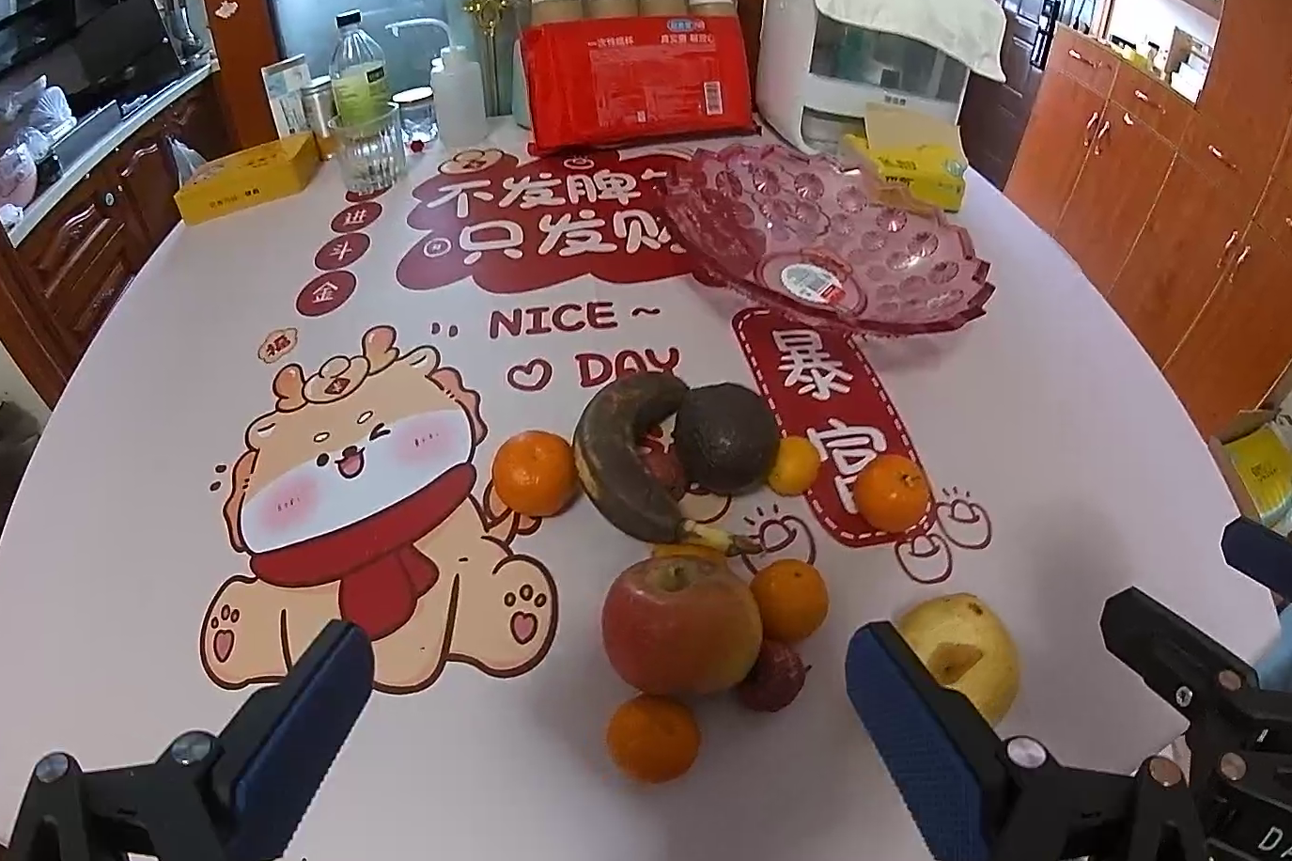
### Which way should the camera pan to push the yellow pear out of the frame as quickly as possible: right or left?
left

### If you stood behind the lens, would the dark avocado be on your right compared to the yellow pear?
no

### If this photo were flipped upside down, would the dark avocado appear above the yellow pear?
no

